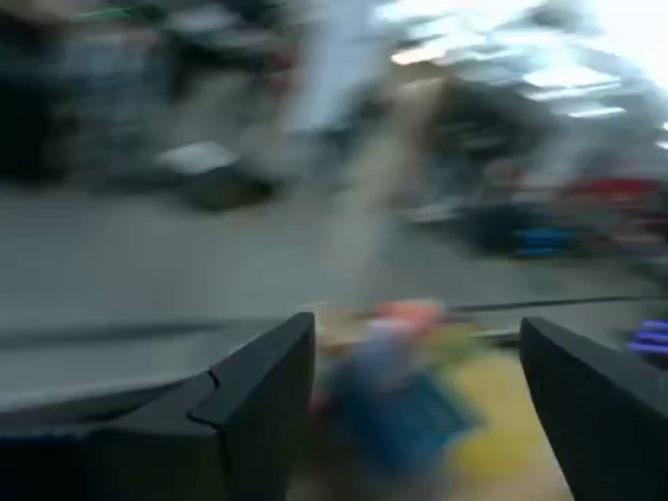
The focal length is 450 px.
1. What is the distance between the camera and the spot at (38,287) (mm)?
1728 mm.
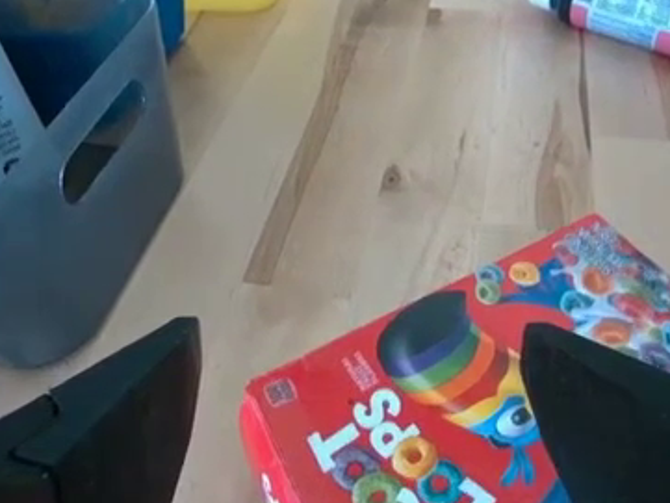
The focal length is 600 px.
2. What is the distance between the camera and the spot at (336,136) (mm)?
289 mm.
